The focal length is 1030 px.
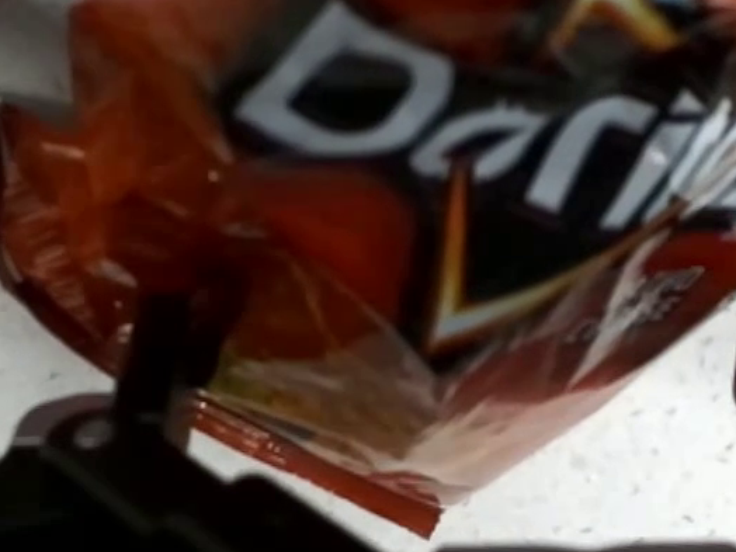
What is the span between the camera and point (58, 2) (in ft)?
0.519

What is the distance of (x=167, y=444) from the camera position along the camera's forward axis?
0.374ft

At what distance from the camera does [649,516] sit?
23.5cm

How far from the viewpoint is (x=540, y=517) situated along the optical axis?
232 mm

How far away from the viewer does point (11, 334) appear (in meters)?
0.189

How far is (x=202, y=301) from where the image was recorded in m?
0.140

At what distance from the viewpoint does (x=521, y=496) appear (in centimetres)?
22.8

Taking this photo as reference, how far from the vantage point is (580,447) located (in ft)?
0.730

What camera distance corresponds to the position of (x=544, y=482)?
0.742ft
